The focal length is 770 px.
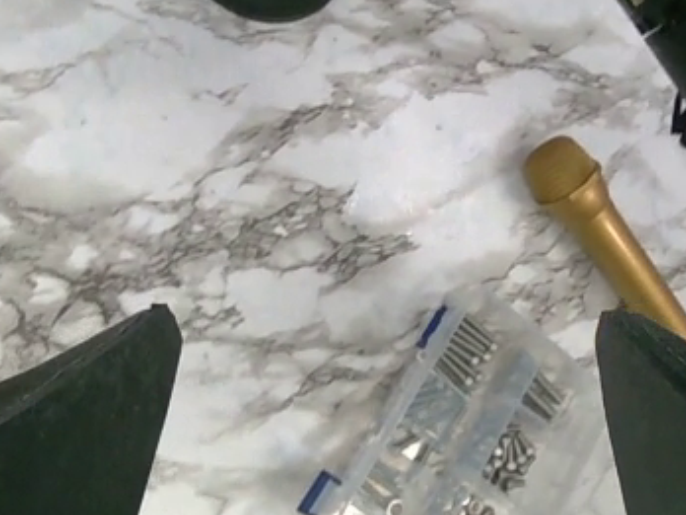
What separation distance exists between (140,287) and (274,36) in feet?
0.563

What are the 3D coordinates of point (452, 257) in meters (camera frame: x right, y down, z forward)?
(0.074, 0.000, 0.514)

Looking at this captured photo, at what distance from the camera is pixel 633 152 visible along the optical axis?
57.4 cm

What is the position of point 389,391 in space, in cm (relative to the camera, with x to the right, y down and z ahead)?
(3.0, 8.5, 49.2)

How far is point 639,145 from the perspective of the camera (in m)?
0.577

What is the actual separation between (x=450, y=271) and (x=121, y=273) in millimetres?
206

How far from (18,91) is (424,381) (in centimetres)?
28.8

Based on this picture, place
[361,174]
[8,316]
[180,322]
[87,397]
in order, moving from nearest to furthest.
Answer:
[87,397] < [8,316] < [180,322] < [361,174]

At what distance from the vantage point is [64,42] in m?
0.438

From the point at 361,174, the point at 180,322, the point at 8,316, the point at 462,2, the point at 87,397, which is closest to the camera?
the point at 87,397

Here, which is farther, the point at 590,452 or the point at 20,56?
the point at 590,452

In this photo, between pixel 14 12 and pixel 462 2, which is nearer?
pixel 14 12

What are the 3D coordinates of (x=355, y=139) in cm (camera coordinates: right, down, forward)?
(0.9, -7.6, 49.4)

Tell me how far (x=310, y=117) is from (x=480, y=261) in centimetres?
14.9

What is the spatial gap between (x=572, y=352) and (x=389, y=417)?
0.503ft

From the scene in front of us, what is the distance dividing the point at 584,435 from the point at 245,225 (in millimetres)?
283

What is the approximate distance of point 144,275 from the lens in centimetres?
44.6

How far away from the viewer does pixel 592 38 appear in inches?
22.30

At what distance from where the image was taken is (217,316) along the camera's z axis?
1.505 feet

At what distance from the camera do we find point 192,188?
0.458m

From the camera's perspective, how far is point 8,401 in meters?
0.103

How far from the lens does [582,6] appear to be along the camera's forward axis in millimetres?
565
